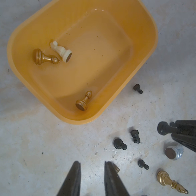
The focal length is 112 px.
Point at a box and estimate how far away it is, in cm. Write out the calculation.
Position in the image: (29, 25)
Edges: (45, 5), (125, 85)
Size in pixels = √((125 − 45)² + (85 − 5)²) = 113 px
Physical size ≈ 16.6 cm
Depth = focal length × physical size / size in pixels = 112 × 16.6 / 113 = 16.5 cm
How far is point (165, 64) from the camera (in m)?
0.292
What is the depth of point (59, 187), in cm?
20.8
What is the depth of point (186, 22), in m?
0.322
